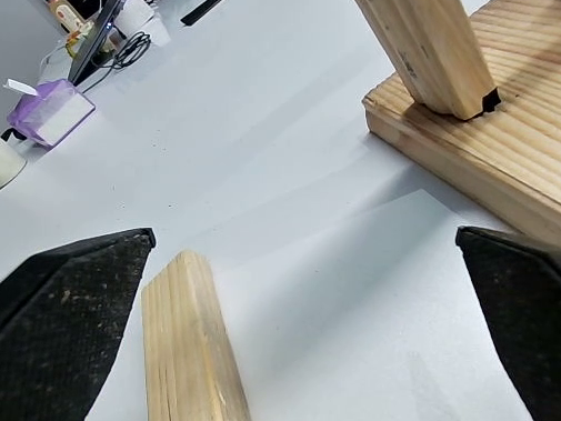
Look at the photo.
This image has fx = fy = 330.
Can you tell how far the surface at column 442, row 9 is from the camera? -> 0.113 metres
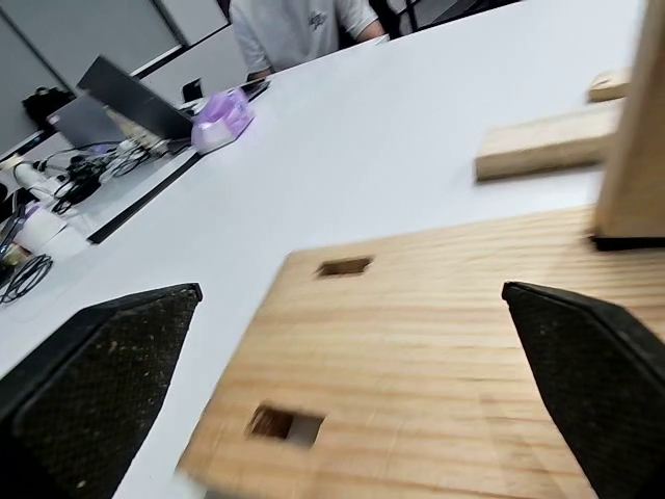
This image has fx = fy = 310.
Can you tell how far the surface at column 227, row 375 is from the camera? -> 0.171 metres
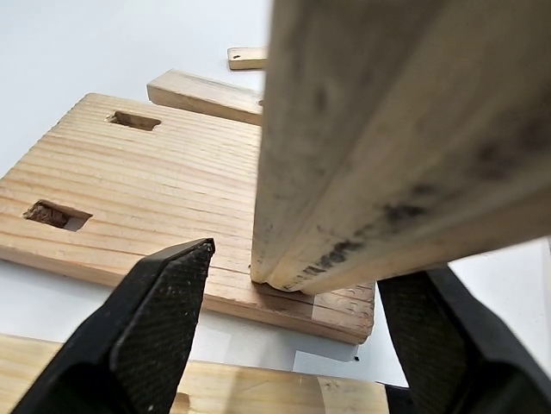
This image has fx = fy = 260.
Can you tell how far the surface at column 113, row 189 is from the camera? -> 0.135 metres
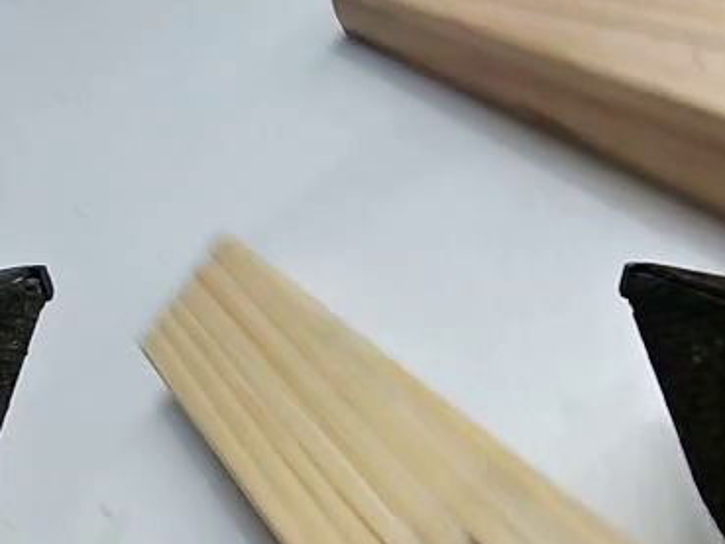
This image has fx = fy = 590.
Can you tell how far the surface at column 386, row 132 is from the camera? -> 0.183 metres
